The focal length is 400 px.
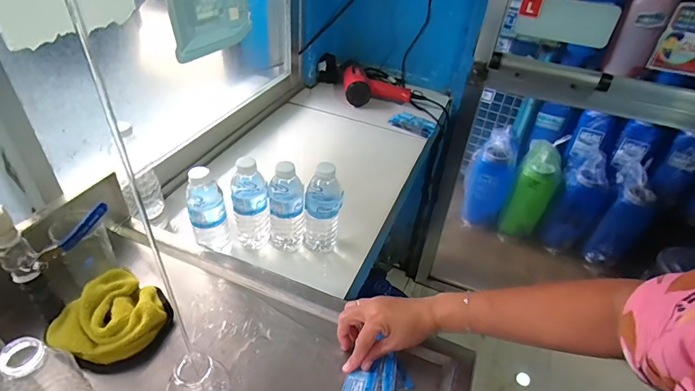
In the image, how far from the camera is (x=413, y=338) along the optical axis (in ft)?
1.64

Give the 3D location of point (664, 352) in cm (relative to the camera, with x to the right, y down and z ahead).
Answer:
(22.5, 11.2, 28.6)

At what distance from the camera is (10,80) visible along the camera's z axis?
0.51m

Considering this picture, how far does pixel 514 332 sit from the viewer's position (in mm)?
469

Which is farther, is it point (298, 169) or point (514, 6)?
point (514, 6)

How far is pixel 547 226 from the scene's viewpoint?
2.03 m

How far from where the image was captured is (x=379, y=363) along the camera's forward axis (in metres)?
0.52

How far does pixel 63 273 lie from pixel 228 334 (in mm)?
244

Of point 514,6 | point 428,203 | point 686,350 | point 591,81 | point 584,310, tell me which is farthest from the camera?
point 514,6

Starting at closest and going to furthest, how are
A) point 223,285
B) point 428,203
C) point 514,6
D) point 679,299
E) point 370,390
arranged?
point 679,299 < point 370,390 < point 223,285 < point 428,203 < point 514,6

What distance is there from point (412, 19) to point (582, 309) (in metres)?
0.99

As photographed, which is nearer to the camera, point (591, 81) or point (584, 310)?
point (584, 310)

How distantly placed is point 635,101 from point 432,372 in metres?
0.94

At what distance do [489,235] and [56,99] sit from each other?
1941 millimetres

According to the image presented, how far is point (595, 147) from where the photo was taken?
207.4 cm

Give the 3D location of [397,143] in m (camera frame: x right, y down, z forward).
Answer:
(0.134, -0.140, 1.084)

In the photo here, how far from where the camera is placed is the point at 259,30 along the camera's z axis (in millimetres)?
1182

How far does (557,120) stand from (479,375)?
131.2 centimetres

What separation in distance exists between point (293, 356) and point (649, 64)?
108.5cm

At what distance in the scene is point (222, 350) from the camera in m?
0.53

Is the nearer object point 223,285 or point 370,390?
point 370,390

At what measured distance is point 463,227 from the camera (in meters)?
2.12

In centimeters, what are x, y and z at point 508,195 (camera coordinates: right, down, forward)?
(79.3, 0.1, 199.0)
